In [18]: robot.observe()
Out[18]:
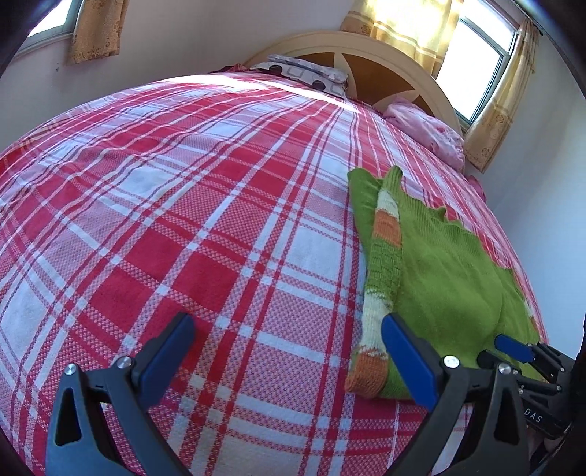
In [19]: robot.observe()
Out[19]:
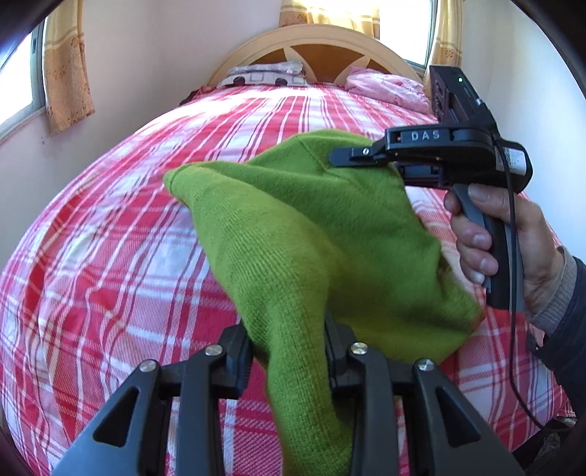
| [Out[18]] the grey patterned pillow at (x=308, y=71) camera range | 101.8 centimeters |
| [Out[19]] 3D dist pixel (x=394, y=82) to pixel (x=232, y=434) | 171.3 centimeters |
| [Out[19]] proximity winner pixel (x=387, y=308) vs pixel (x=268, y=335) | pixel (x=268, y=335) |
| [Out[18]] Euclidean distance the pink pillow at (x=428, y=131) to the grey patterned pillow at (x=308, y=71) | 79.1 centimeters |
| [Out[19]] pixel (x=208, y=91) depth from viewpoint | 135.0 centimeters |
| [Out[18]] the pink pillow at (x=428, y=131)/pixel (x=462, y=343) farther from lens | the pink pillow at (x=428, y=131) |
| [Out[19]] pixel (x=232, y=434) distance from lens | 10.8 centimeters |
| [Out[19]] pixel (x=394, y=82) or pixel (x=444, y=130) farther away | pixel (x=394, y=82) |
